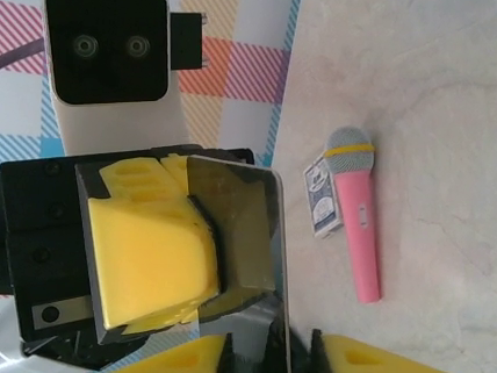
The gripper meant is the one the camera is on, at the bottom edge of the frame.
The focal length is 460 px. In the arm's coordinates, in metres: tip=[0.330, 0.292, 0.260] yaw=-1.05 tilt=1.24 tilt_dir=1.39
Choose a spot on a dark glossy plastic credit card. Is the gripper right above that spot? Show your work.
Dark glossy plastic credit card: pixel (240, 220)
Spot straight below the gripper: (271, 358)
Offset right in the picture ≈ 0.000 m
Offset up in the picture ≈ 0.028 m
Picture right, in the arm's axes = (cos(yaw), sin(yaw)) = (cos(-1.05), sin(-1.05)) = (0.498, -0.867)
Picture up, in the arm's axes = (-sin(yaw), cos(yaw)) = (0.867, 0.498)
Move = offset right * picture right + offset up * picture up = 0.000 * (0.498, -0.867) + 0.028 * (0.867, 0.498) = (0.024, 0.014) m
New position = tip + move = (0.330, 0.292) + (0.024, 0.014) = (0.354, 0.306) m
Distance to move = sqrt(0.024^2 + 0.014^2) = 0.028 m
Lined up (within 0.02 m)? 0.028 >= 0.02, so no
